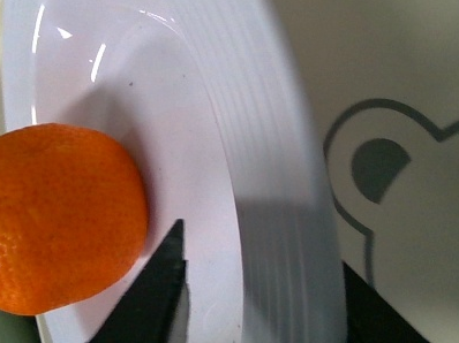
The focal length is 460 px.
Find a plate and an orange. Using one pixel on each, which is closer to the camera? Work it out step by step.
Plate: at (141, 36), depth ~ 16.9 cm
Orange: at (49, 208), depth ~ 14.8 cm
Comparison: 14.8 < 16.9
Closer to the camera: orange
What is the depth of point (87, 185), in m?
0.156
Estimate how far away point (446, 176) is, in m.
0.097
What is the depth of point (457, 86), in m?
0.093
